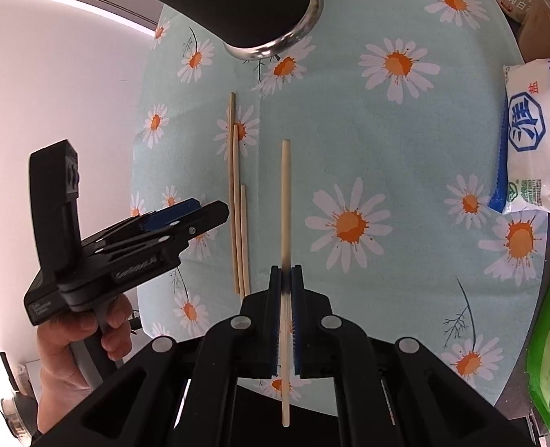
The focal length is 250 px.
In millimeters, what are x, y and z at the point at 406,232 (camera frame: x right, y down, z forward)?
(91, 7, 158)

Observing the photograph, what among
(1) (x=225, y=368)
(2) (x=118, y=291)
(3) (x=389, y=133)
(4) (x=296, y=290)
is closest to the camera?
(1) (x=225, y=368)

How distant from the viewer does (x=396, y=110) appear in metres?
0.15

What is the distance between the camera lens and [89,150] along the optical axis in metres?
1.07

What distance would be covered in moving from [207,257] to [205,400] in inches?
8.32

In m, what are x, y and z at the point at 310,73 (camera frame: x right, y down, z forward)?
(0.029, -0.126, 0.182)

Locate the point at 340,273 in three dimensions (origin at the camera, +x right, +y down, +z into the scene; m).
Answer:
(0.050, 0.039, 0.184)

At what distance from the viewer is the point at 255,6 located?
0.465 ft

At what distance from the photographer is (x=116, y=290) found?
0.12m

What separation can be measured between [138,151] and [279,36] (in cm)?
24.8

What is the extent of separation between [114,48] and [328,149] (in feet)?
5.46

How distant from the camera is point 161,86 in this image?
283 millimetres

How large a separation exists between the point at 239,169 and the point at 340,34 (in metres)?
0.15

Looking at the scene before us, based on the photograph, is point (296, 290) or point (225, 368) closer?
point (225, 368)

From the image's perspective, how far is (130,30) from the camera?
105.2cm

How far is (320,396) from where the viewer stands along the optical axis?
0.652 ft

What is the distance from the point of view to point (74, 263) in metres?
0.12

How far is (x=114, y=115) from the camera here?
3.829 feet

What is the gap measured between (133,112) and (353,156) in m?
1.59

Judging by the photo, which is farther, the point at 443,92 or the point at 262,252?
the point at 262,252

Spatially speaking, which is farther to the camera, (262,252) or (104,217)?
(104,217)

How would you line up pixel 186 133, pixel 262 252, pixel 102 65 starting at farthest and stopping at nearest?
pixel 102 65 > pixel 186 133 > pixel 262 252

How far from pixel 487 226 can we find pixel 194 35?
37.9 centimetres
